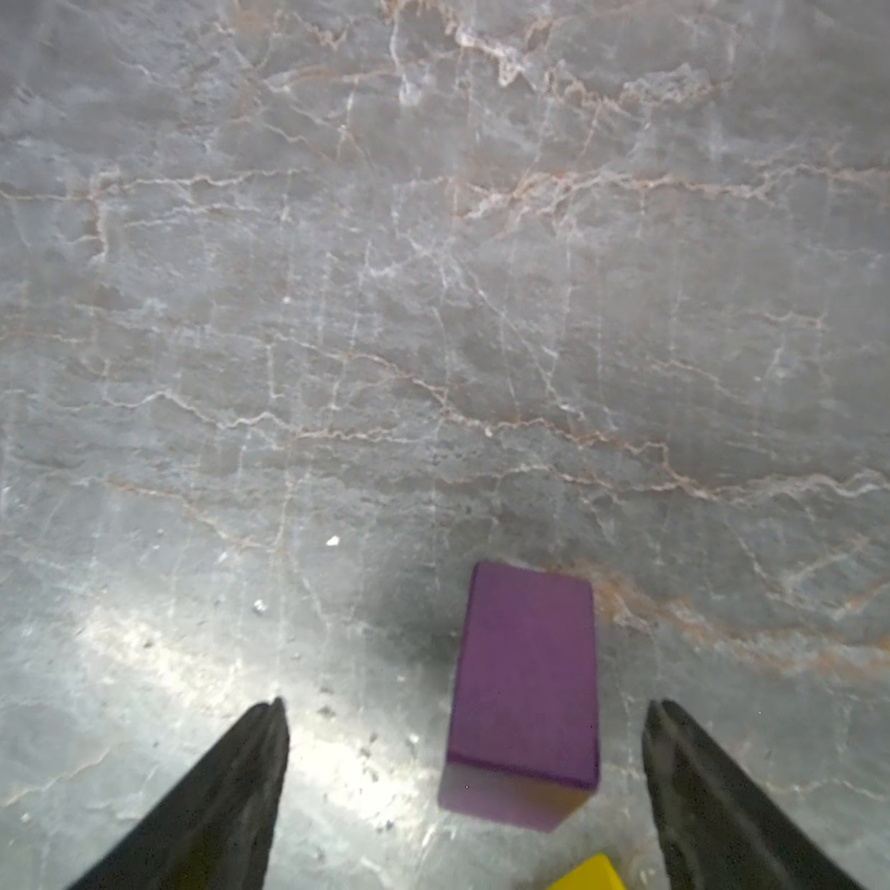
finger alignment to the purple block at (521,752): 0.01 metres to the right / 0.00 metres down
